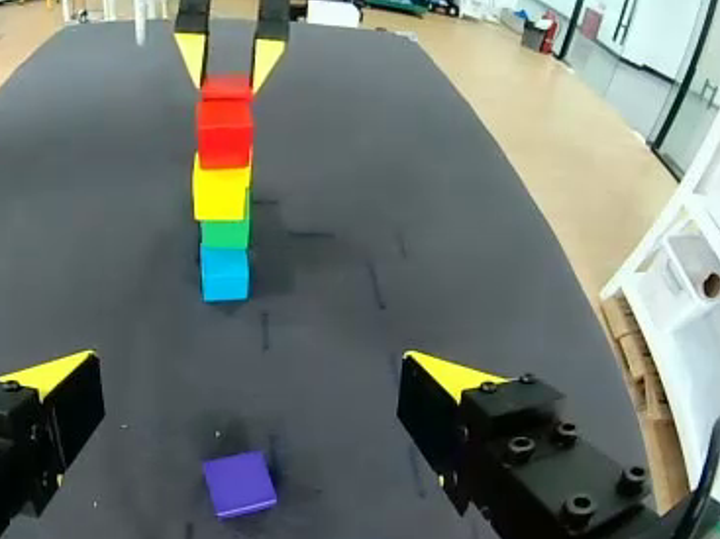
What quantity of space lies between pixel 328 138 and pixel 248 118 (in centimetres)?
22.1

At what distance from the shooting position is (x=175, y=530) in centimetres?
17.4

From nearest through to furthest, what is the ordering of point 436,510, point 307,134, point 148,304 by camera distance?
point 436,510 < point 148,304 < point 307,134

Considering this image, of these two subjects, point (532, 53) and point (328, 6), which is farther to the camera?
point (532, 53)

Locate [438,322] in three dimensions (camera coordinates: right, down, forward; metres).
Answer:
(0.059, 0.040, 0.305)

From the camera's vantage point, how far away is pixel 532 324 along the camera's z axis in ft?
1.068

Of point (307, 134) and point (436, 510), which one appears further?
point (307, 134)

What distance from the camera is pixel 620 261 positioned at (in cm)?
172.8

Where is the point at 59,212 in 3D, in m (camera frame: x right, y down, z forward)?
(-0.248, -0.042, 0.278)

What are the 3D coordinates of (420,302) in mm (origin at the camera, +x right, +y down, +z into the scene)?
(47, 26, 314)

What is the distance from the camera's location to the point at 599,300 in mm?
1524

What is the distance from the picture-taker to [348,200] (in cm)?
36.8

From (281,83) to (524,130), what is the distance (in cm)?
226.5

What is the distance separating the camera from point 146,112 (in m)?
0.391

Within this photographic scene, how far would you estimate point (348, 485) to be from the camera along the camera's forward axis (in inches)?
8.55

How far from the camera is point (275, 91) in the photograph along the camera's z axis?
470 mm

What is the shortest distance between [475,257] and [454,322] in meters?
0.076

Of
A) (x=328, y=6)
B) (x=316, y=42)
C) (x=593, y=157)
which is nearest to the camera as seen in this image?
(x=316, y=42)

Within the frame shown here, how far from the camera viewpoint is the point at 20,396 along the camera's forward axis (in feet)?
0.185

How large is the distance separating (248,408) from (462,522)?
151mm

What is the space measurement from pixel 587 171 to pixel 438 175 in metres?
2.280

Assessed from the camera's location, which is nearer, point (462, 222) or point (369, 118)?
point (462, 222)

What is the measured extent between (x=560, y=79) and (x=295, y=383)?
4079 mm
